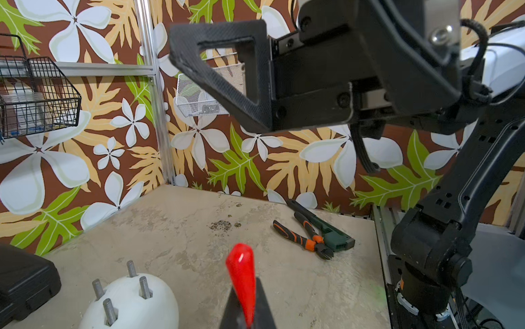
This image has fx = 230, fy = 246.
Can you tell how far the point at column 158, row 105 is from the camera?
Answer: Looks like 81.1 centimetres.
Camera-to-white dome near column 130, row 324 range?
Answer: About 24.7 centimetres.
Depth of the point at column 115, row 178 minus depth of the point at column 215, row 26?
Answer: by 58.5 centimetres
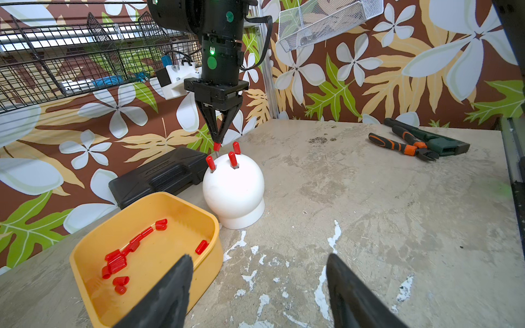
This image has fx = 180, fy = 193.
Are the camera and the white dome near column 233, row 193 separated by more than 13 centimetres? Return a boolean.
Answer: True
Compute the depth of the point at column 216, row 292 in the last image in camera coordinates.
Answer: Approximately 25.7 centimetres.
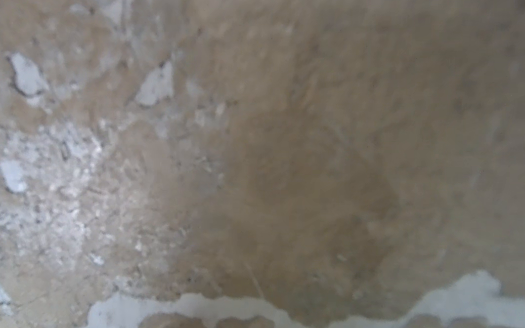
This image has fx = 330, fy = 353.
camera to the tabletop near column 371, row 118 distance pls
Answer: About 6.8 centimetres from the camera.
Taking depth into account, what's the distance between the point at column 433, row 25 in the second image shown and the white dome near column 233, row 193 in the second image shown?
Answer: Close to 62.6 centimetres.
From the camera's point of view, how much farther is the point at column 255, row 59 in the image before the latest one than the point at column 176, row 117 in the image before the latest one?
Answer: It's 20.0 centimetres farther away.
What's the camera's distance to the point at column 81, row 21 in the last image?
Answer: The depth is 5.8 centimetres.
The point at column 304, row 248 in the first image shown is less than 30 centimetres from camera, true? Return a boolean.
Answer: False
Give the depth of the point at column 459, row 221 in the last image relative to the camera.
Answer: The point at column 459, row 221 in the last image sits about 7.5 centimetres away.
